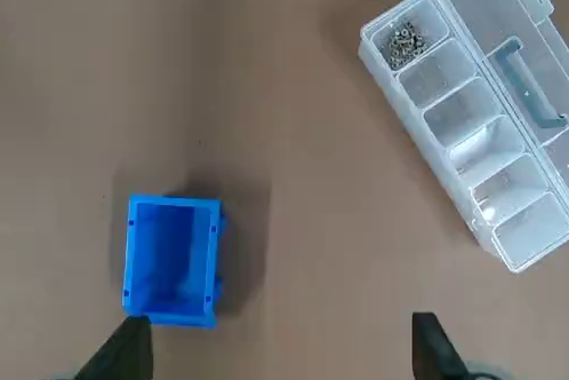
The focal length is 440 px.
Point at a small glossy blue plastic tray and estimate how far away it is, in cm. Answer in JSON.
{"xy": [173, 285], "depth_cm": 62.1}
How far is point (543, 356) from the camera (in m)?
0.63
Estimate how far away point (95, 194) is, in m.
0.62
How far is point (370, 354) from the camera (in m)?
0.63
